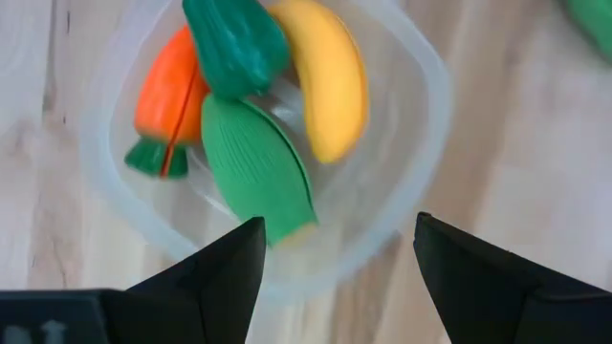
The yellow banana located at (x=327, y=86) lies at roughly 162 millimetres from the camera.
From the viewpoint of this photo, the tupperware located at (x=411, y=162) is 198 millimetres away.
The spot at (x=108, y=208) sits 220 millimetres from the camera.
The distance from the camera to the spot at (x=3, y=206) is 227 millimetres.
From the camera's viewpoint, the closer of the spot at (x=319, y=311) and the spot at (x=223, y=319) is the spot at (x=223, y=319).
